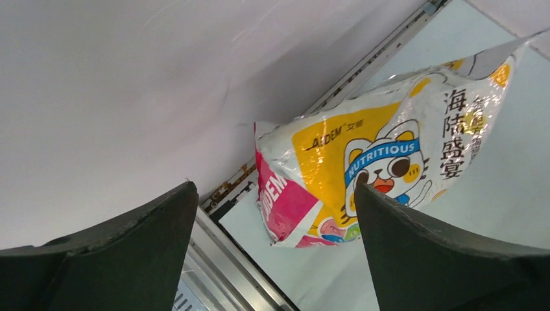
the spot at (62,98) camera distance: 15 cm.
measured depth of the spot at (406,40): 59 cm.
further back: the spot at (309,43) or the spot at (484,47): The spot at (484,47).
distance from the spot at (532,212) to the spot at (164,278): 61 cm.
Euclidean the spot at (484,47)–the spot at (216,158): 61 cm.
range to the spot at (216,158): 40 cm.
